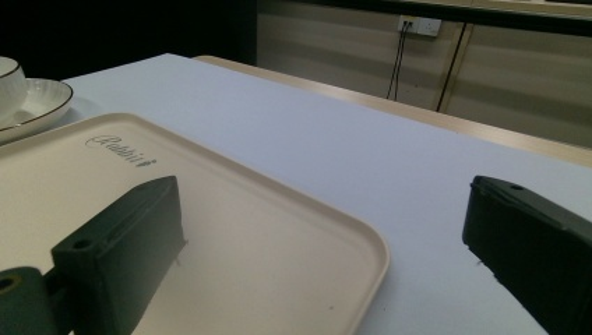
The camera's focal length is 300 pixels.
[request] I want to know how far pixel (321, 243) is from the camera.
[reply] 234 millimetres.
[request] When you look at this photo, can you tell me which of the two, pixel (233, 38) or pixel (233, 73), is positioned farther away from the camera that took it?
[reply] Pixel (233, 38).
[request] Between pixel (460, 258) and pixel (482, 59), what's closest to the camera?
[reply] Pixel (460, 258).
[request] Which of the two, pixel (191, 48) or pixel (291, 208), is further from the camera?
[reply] Pixel (191, 48).
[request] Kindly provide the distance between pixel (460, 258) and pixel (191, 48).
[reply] 1159 millimetres.
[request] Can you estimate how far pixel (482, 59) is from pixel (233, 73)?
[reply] 1156 millimetres.
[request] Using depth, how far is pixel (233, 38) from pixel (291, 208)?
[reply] 1206 millimetres.
